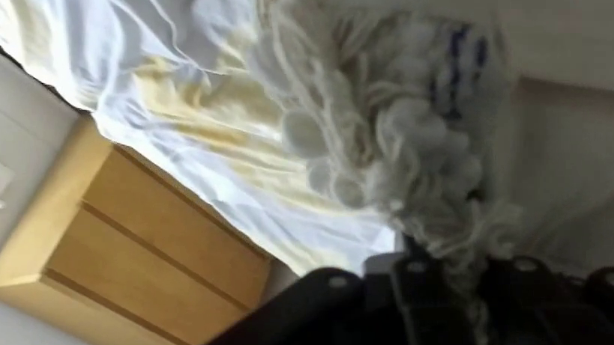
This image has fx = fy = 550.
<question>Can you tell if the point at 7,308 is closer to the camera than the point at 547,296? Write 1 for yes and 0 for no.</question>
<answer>0</answer>
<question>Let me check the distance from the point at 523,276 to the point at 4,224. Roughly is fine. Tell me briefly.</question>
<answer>2.4 metres</answer>
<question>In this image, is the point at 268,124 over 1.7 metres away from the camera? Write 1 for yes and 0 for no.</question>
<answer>0</answer>
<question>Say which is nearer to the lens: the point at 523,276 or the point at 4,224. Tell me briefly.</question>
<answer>It looks like the point at 523,276 is nearer.</answer>
